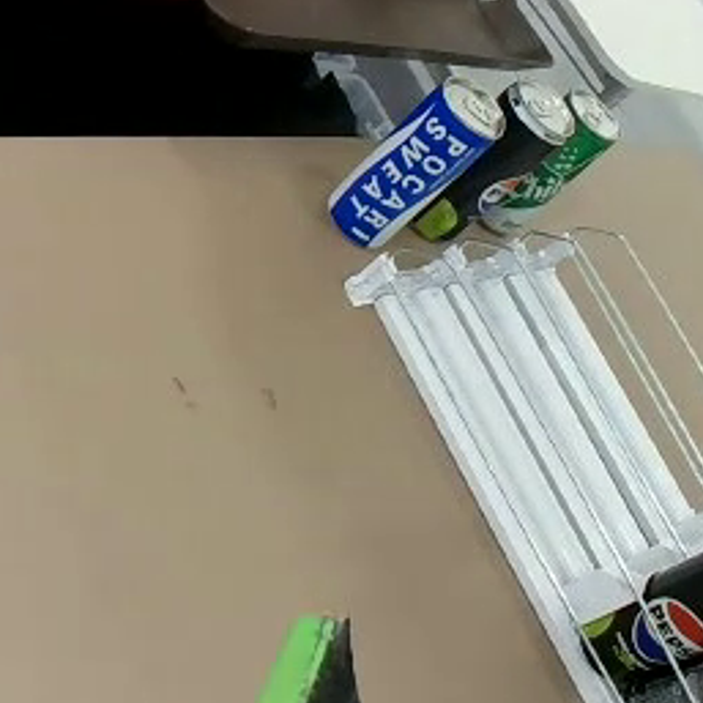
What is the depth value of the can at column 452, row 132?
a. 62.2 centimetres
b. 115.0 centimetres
a
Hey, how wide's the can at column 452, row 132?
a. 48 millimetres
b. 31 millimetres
a
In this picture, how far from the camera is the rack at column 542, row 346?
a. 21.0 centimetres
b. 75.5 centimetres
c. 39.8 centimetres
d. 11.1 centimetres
b
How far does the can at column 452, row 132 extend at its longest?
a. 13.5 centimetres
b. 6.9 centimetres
a
